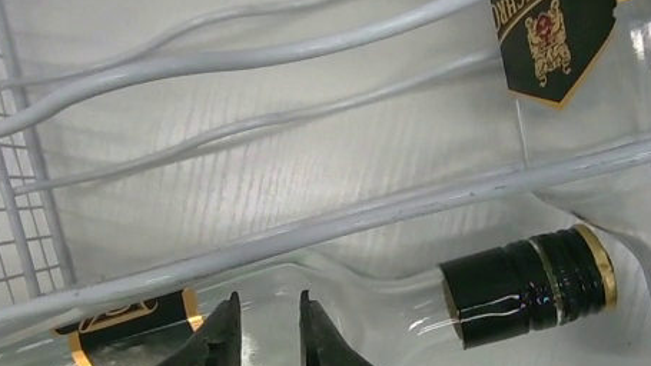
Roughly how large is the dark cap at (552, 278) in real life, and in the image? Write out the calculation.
Real size: about 4.9 cm
Edge pixels: (451, 309), (609, 262)
Apparent size = sqrt((609 - 451)^2 + (309 - 262)^2) = 165 px
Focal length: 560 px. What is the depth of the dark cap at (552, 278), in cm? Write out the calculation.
Distance = focal length * real size / apparent size = 560 * 4.9 / 165 = 16.6 cm
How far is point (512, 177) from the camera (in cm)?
10.9
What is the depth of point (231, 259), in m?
0.11
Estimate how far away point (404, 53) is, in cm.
21.2
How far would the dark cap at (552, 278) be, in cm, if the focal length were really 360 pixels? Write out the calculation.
Distance = focal length * real size / apparent size = 360 * 4.9 / 165 = 10.7 cm
